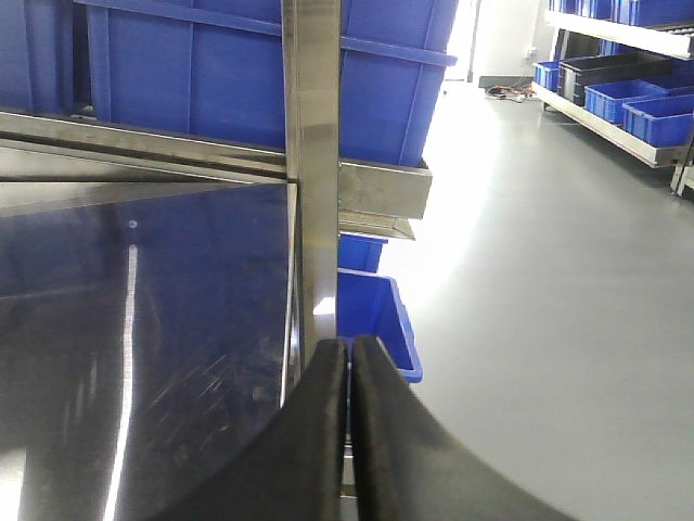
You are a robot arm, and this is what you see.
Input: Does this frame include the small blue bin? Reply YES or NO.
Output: YES
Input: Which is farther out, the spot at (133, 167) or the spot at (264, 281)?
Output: spot at (133, 167)
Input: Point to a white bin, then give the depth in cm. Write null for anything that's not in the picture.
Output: null
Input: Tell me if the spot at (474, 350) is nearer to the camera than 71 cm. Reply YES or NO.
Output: NO
